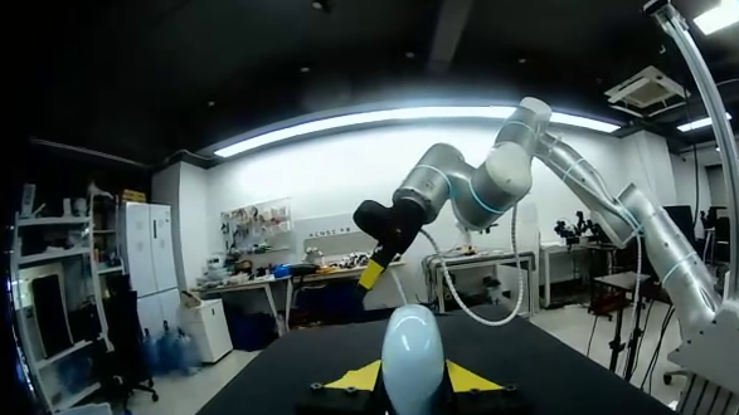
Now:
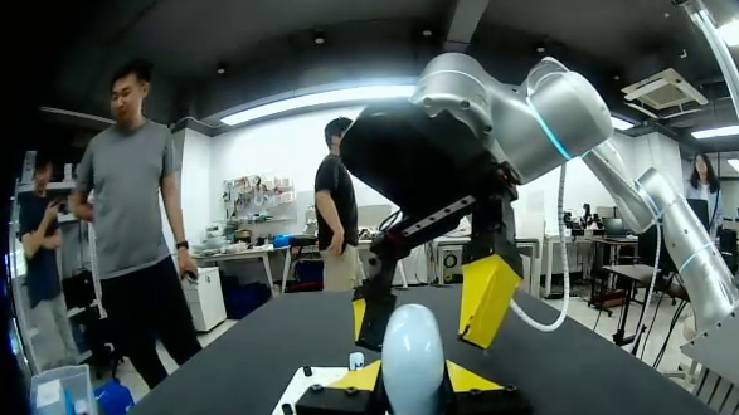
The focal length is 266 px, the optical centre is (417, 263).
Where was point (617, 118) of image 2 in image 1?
[603, 122]
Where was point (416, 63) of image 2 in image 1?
[401, 86]
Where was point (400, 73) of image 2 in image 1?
[387, 98]
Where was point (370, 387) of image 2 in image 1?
on the gripper
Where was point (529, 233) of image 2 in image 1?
[525, 245]
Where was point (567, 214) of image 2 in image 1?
[560, 223]
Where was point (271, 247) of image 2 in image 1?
[272, 277]
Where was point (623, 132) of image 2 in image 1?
[610, 134]
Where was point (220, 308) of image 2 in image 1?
[226, 339]
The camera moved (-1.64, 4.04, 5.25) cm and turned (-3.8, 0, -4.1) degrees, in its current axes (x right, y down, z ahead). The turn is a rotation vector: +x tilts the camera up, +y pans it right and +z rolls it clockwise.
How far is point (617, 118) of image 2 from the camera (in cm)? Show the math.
Same point in image 1: (603, 122)
Lens distortion: too large to triangulate
Depth by eye ≈ 250.7 cm
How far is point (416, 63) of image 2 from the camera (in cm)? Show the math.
Same point in image 1: (401, 86)
Lens distortion: too large to triangulate
Depth by eye ≈ 236.5 cm
